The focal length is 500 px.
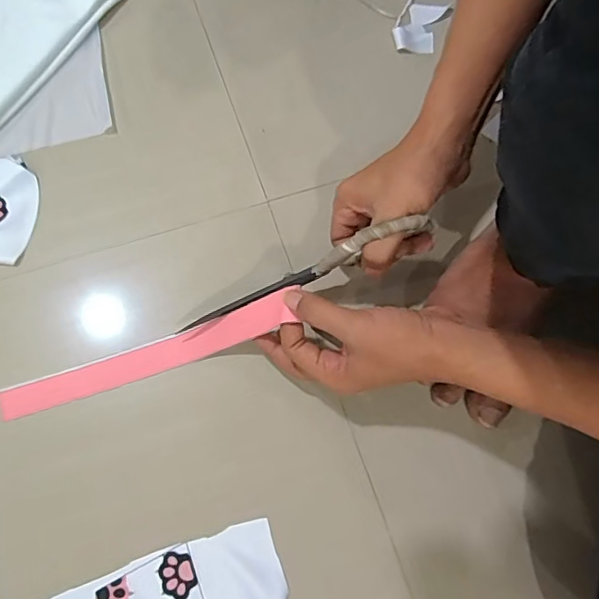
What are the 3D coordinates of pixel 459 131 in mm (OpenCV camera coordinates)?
(122, -134, 415)

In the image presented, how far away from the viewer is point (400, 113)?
1.913 ft

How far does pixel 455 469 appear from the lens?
0.485m

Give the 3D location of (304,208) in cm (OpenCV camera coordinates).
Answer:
(0.2, -9.9, 54.4)

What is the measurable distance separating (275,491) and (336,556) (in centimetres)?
7.1

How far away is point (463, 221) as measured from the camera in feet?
1.820

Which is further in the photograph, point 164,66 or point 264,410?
point 164,66

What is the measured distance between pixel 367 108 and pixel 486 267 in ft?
0.756

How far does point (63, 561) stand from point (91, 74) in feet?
1.738

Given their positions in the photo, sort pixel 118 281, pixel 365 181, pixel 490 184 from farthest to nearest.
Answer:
pixel 490 184 > pixel 118 281 > pixel 365 181

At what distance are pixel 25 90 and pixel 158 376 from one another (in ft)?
1.224

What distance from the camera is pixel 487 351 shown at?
1.198ft

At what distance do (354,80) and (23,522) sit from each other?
58.9cm

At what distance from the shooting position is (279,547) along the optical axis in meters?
0.448

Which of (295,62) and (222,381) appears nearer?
(222,381)

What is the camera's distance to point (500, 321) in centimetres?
48.3

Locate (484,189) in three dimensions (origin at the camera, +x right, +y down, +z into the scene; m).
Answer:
(0.186, -0.117, 0.557)

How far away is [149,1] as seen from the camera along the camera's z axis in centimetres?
60.5

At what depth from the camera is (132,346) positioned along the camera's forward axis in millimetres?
481

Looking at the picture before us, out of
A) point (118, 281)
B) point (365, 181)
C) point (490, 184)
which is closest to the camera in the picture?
point (365, 181)

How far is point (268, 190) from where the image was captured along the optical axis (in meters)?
0.550

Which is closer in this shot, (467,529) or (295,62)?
(467,529)

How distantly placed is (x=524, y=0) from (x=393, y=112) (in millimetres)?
204
